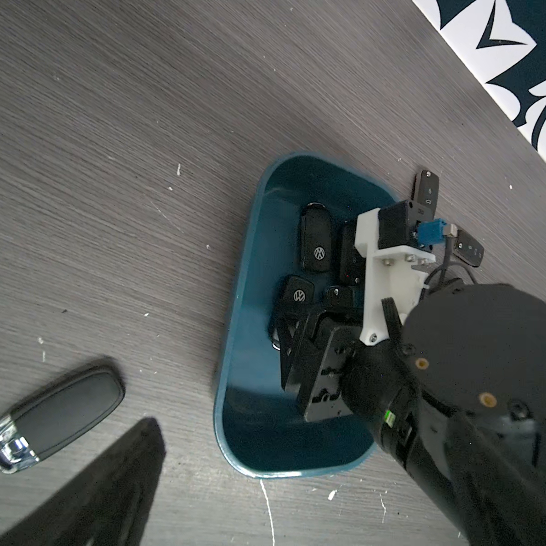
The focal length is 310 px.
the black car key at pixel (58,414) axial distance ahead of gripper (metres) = 0.082
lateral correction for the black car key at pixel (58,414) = left
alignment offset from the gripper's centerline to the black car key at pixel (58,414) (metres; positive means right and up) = -0.167, -0.094
